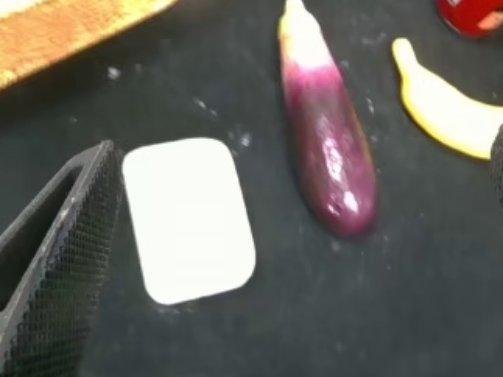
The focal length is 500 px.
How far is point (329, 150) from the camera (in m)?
0.298
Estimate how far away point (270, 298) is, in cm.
29.2
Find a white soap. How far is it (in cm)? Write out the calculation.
Position in the image: (182, 179)
Endpoints: (174, 142), (205, 295)
Apparent span = √((205 − 174)² + (295 − 142)²) = 156 px
True span ≈ 8.5 cm
Depth = focal length × true span ÷ apparent span = 500 × 8.5 ÷ 156 = 27.2 cm
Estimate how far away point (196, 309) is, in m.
0.278
